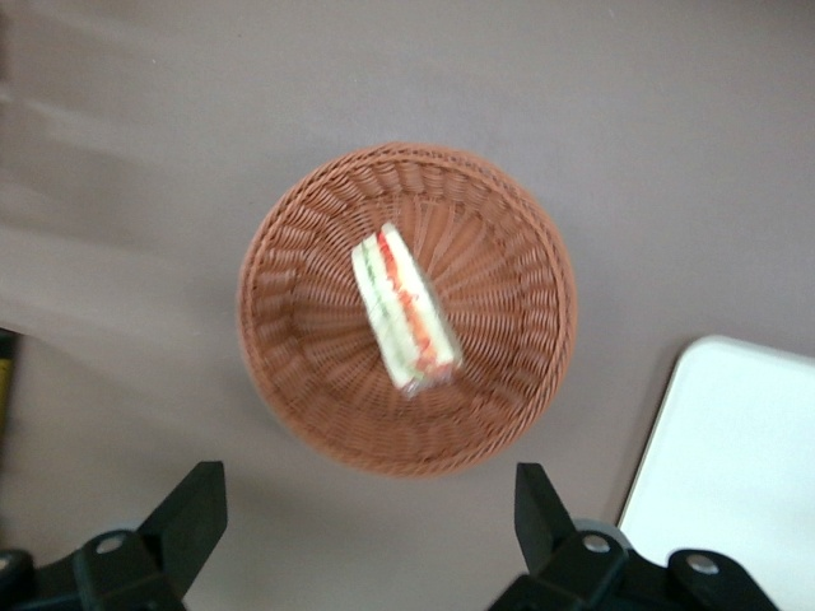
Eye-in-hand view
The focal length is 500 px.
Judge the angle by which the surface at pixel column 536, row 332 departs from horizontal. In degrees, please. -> approx. 62 deg
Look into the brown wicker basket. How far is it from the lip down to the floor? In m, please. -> approx. 0.046m
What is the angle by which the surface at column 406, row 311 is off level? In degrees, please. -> approx. 41 deg
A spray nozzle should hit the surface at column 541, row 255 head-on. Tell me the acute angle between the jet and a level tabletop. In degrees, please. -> approx. 26 deg
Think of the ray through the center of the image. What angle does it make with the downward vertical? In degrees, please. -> approx. 8 deg
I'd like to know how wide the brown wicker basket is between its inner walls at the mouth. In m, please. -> approx. 0.275m
